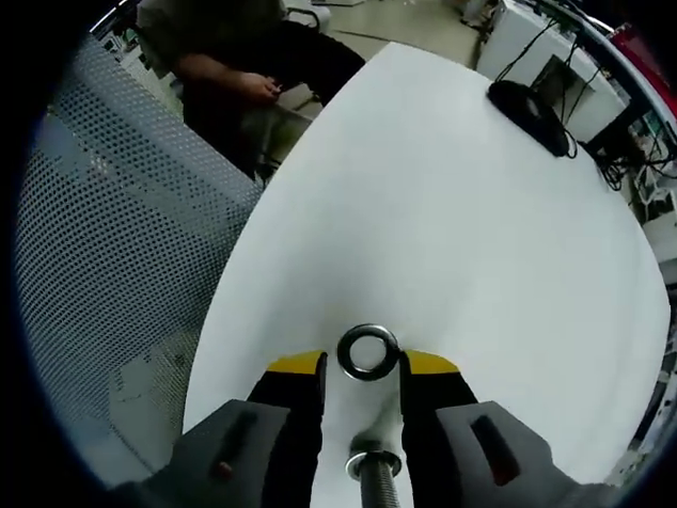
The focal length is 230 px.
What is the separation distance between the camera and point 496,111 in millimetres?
157

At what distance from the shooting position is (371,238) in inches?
5.52

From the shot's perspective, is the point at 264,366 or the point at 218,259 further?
the point at 218,259

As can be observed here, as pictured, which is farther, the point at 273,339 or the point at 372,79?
the point at 372,79

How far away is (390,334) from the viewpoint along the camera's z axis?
12.6 centimetres

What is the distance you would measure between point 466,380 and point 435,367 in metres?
0.064

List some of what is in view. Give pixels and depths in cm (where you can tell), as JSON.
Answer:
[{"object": "mesh chair", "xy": [113, 243]}, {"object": "white table", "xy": [466, 211], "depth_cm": 13.9}, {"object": "threaded stud", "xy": [378, 483]}, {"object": "washer", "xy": [368, 351], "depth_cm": 12.7}]

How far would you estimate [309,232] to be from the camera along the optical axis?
0.144 meters

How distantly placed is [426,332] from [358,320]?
0.143 ft

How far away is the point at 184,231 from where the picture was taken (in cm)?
12.4

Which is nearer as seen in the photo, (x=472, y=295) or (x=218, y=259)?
(x=472, y=295)

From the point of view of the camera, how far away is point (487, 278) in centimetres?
12.9

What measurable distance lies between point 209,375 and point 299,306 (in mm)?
92

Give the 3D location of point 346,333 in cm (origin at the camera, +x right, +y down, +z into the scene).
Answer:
(0.4, 4.8, 12.9)

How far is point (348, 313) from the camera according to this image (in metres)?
0.132

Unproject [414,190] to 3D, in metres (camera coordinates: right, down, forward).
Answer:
(0.052, -0.044, 0.144)

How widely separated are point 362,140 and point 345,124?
0.022 m

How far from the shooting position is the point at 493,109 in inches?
6.21
